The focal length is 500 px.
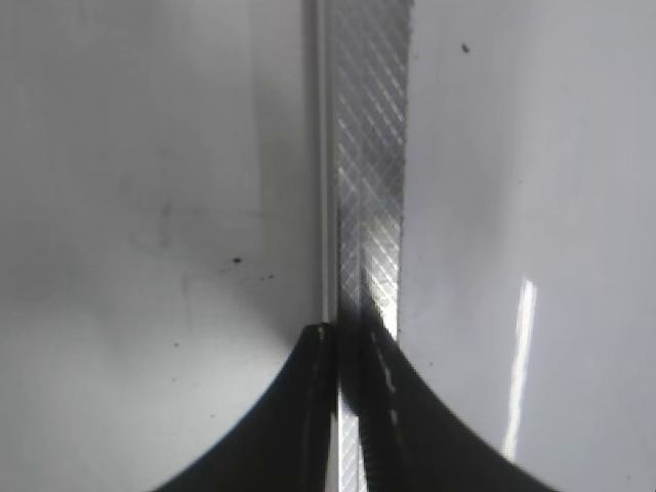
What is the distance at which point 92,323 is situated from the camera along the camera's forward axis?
11.5 centimetres

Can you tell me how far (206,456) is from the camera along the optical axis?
0.227ft

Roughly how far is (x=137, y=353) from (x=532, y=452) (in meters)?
0.119

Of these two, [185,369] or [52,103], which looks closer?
[52,103]

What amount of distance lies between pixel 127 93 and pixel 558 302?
12.0cm

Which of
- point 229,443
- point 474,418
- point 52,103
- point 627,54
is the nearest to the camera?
point 229,443

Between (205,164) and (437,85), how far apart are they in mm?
54

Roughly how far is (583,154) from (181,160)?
0.097 meters

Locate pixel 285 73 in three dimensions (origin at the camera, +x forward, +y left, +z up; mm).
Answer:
(107, 9, 33)

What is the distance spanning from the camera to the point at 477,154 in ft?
0.392

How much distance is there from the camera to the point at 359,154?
0.355 feet

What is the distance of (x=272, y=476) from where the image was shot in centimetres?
6.4

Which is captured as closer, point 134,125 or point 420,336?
point 134,125

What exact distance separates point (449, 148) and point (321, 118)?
3.1 centimetres

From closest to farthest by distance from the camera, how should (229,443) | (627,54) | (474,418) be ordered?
(229,443) → (627,54) → (474,418)

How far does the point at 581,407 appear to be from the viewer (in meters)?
0.154

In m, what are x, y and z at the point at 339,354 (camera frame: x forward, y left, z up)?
(0.119, -0.003, -0.029)

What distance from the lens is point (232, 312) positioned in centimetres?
12.2

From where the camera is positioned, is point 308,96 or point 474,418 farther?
point 474,418

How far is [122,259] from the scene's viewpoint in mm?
112

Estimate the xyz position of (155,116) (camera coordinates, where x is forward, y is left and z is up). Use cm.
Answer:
(10.4, 3.6, 2.3)

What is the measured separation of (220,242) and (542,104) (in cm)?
8.2

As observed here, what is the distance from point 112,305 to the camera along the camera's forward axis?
0.115 metres
